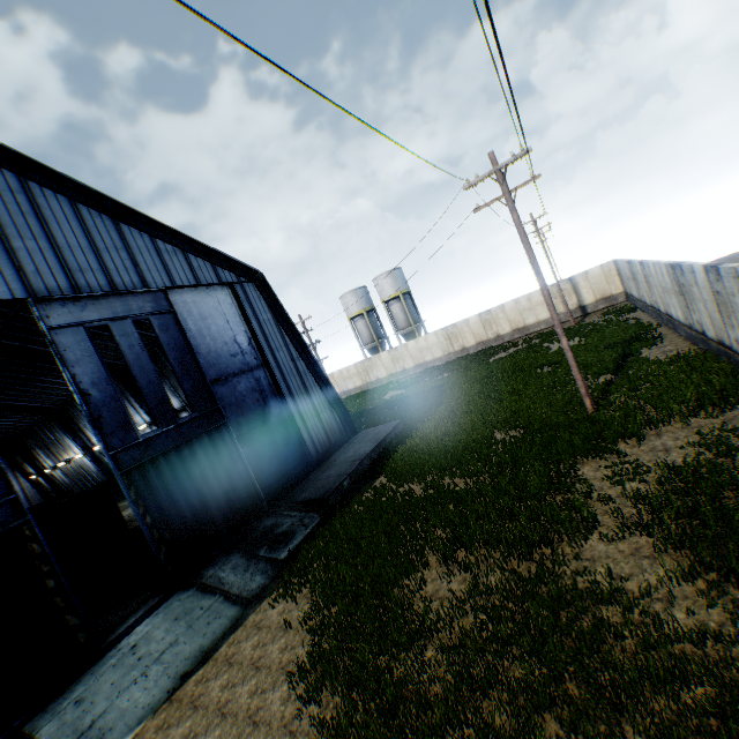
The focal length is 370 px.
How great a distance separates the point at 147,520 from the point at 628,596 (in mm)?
13418

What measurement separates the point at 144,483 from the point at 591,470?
14.2 meters

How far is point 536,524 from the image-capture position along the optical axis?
8.34m

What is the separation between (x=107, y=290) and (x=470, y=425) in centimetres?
1585

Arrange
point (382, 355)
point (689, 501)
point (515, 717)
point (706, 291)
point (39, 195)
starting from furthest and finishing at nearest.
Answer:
point (382, 355) > point (39, 195) > point (706, 291) > point (689, 501) > point (515, 717)

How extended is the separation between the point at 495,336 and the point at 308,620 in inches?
1288

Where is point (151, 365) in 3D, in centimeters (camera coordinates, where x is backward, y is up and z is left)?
(-1412, 15, 832)

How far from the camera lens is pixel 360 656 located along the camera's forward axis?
23.4 feet

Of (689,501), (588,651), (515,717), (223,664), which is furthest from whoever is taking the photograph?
(223,664)

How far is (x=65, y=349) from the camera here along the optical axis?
1198 centimetres

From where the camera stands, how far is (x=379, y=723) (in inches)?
233

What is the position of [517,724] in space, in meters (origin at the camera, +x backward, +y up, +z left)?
(-5.03, -4.83, -2.02)

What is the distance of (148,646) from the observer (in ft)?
33.1

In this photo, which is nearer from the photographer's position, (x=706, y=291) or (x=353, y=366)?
(x=706, y=291)

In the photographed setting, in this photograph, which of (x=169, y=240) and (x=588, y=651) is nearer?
(x=588, y=651)

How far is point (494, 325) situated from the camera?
121 feet

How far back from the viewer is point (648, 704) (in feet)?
15.0

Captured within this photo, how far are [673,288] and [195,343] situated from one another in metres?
20.6

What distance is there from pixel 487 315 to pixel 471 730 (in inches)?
1371

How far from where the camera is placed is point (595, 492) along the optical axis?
30.7 feet

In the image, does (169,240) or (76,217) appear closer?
(76,217)

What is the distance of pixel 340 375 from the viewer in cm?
4675

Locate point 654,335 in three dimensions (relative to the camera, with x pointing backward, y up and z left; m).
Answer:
(-19.56, 1.80, -15.07)
